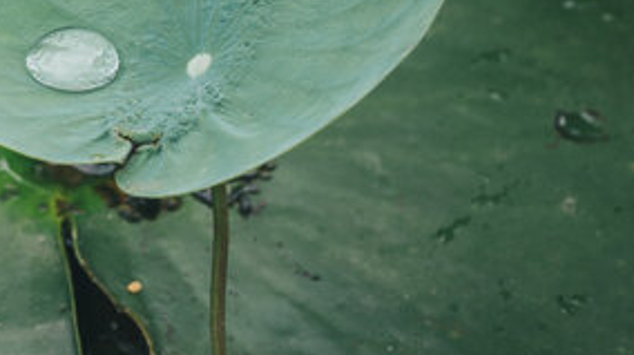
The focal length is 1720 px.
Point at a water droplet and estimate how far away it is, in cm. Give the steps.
Position in the image: (72, 61)
Edge pixels: (25, 59), (119, 61)
Size in pixels = √((119 - 25)² + (61 - 59)²) = 94 px
Physical size ≈ 2.2 cm
Distance from the camera = focal length · physical size / size in pixels = 1720 · 2.2 / 94 = 40.3 cm
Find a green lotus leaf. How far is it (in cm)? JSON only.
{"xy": [161, 5], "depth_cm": 41.5}
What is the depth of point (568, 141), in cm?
46.4
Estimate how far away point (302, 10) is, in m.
0.40
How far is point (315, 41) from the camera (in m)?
0.39
